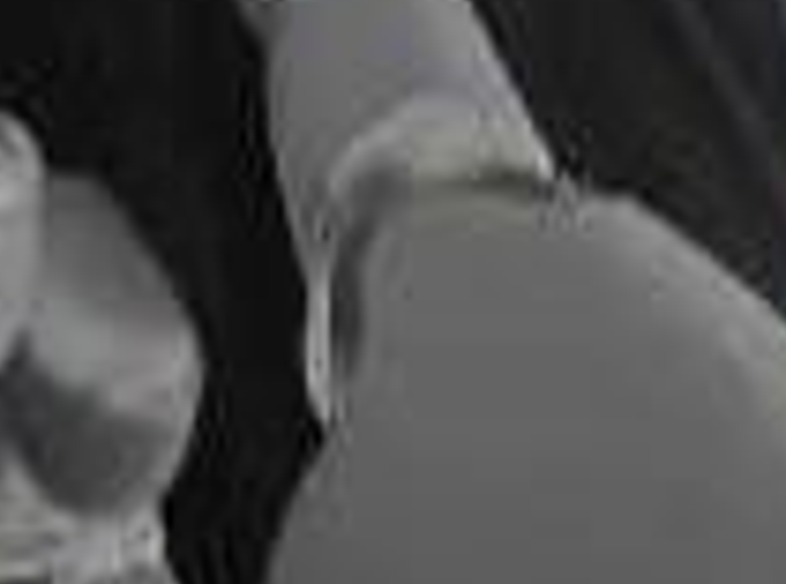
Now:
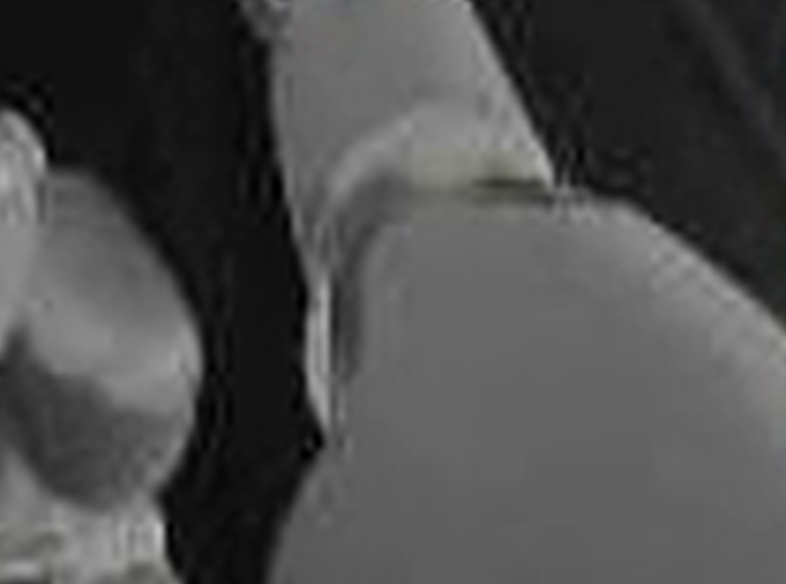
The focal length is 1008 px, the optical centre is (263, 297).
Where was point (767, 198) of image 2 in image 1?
[738, 182]
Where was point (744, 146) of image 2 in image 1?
[716, 129]
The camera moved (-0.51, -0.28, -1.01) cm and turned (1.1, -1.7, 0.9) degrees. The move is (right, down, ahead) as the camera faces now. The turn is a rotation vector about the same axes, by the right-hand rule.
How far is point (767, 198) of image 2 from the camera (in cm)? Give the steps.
Same point in image 1: (738, 182)
Lens distortion: too large to triangulate
Depth ≈ 126.2 cm
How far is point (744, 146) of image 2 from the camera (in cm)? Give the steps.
Same point in image 1: (716, 129)
Lens distortion: too large to triangulate
Depth ≈ 124.7 cm
